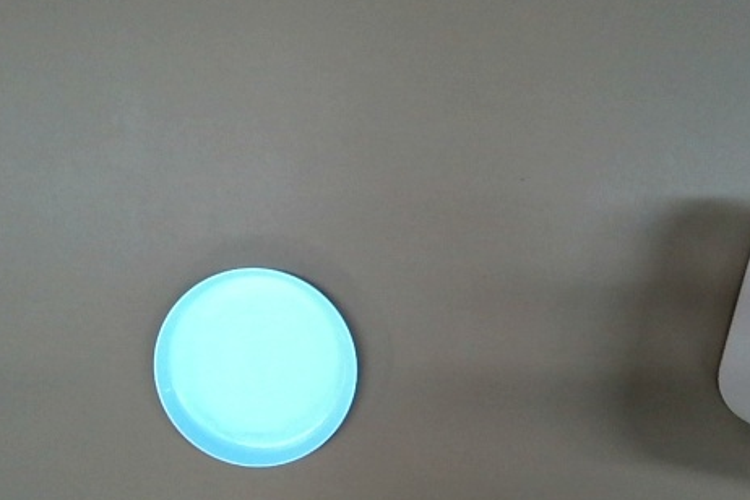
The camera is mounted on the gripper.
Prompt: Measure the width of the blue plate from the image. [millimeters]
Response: 188

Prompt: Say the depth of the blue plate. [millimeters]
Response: 587

